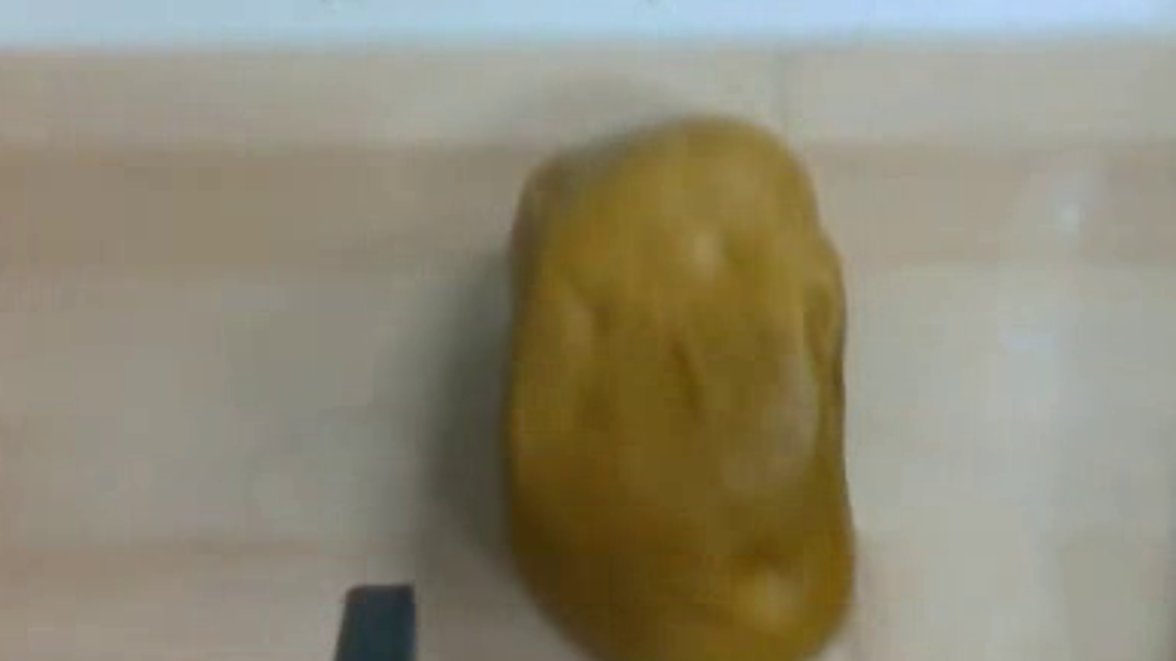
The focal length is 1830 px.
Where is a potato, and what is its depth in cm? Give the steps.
Pixel: (683, 404)
Opposite edges: (504, 417), (843, 404)
Apparent size = sqrt((843 - 504)^2 + (417 - 404)^2) = 339 px
Actual size: about 5.1 cm
Depth = focal length * actual size / apparent size = 1830 * 5.1 / 339 = 27.5 cm
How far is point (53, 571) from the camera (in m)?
0.315
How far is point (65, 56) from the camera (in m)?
0.342
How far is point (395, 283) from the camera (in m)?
0.330
